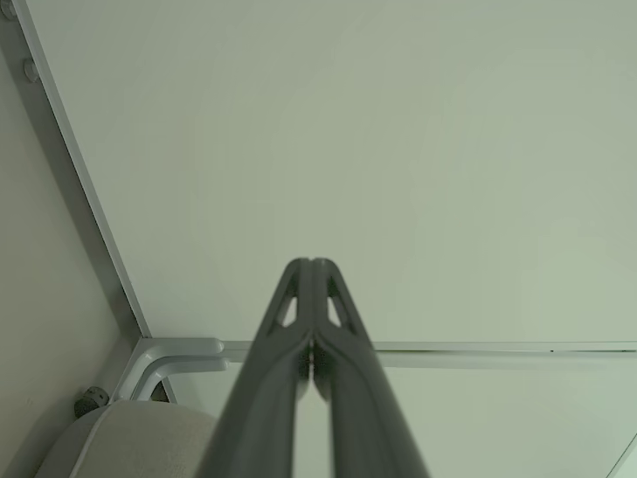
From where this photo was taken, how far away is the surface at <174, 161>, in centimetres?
Approximately 68.3 cm.
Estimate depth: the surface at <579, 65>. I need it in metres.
Approximately 0.570 m.
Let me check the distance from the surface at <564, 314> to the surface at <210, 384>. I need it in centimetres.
Approximately 78.9 cm.
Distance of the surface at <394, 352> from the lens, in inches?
Approximately 36.3 in.
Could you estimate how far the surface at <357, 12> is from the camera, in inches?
Approximately 21.9 in.
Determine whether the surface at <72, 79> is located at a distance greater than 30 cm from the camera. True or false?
True.
